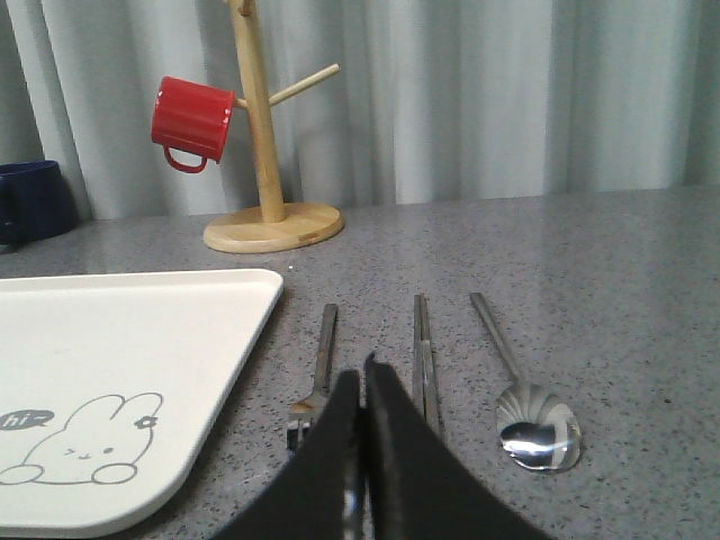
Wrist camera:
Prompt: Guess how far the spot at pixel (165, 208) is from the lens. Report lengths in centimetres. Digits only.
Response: 71.2

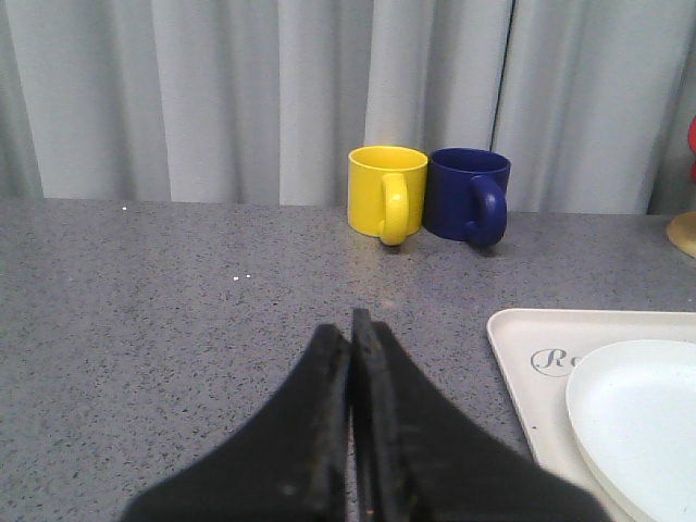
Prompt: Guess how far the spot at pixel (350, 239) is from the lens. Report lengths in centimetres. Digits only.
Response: 58.8

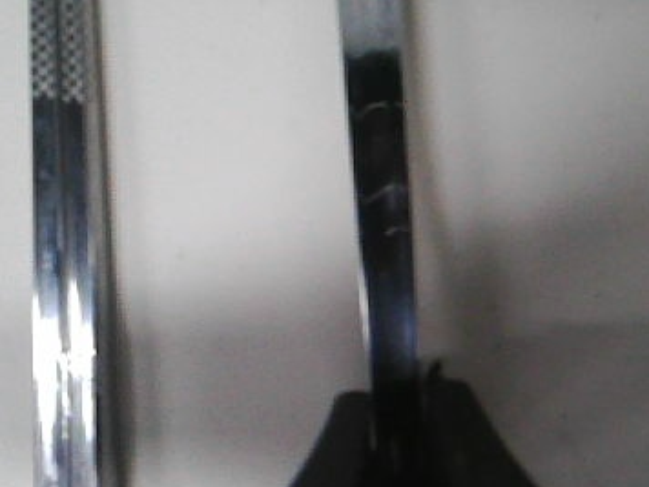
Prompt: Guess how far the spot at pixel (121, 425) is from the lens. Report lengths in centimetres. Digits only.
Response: 13.6

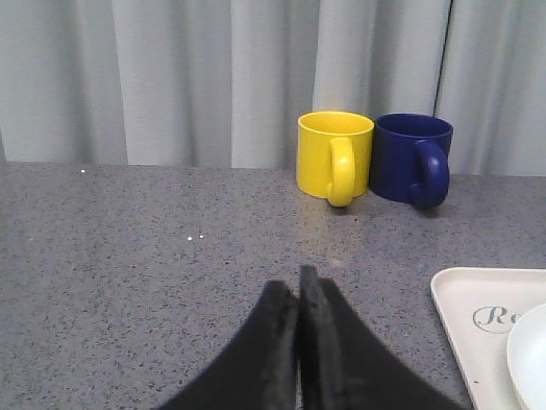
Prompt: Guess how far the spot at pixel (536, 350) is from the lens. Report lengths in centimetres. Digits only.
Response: 35.9

